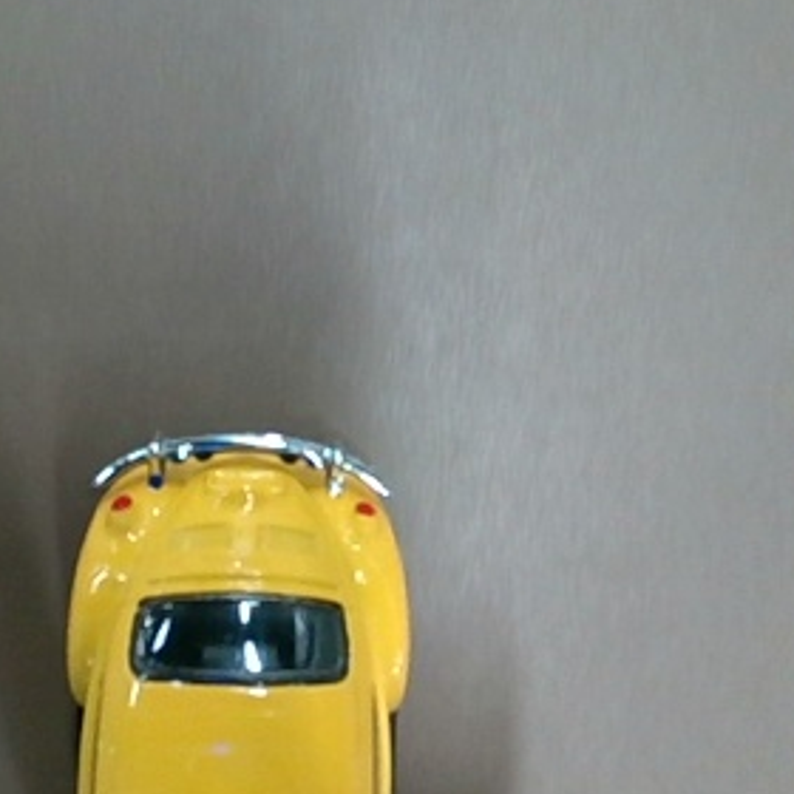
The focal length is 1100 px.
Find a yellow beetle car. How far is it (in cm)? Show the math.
Position in the image: (239, 636)
Edges: (80, 782), (389, 788)
Apparent size = sqrt((389 - 80)^2 + (788 - 782)^2) = 309 px
True size ≈ 3.8 cm
Distance from the camera = focal length * true size / apparent size = 1100 * 3.8 / 309 = 13.5 cm
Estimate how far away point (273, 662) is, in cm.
13.4
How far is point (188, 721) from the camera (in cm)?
13.2
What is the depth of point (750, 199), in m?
0.158
